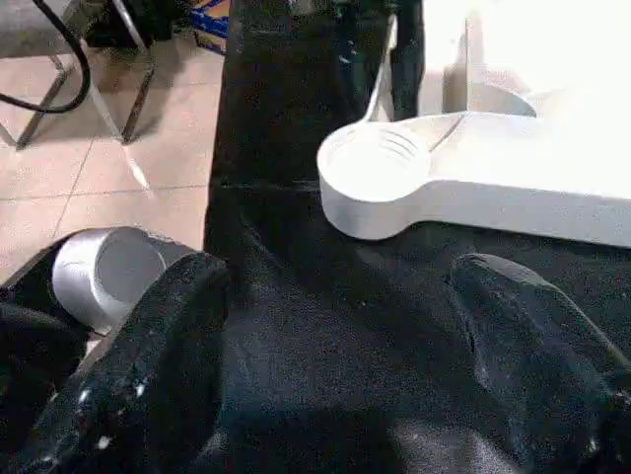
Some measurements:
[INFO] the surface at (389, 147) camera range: 7.6 inches
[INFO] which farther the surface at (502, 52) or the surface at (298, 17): The surface at (298, 17)
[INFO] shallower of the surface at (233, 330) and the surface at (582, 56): The surface at (233, 330)
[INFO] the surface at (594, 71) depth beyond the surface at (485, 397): 4.3 inches
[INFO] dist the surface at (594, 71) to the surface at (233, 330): 11.7 inches
